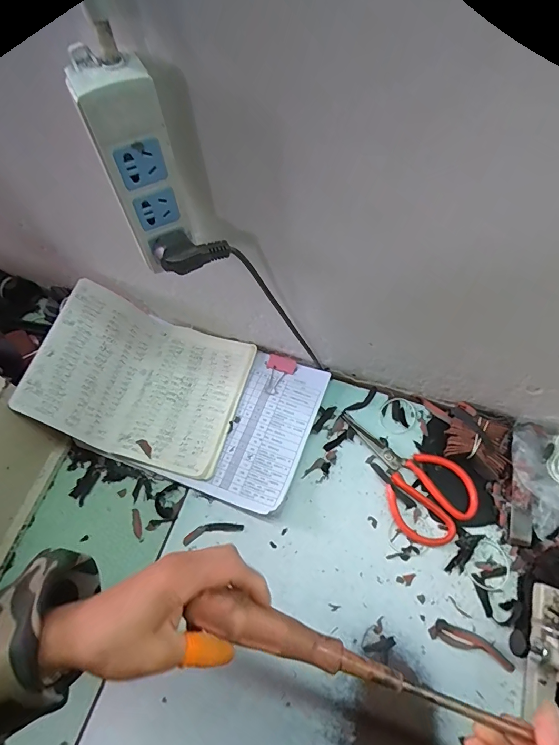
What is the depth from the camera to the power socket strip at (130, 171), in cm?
31.8
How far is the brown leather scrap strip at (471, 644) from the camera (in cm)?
44.0
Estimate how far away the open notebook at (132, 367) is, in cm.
53.0
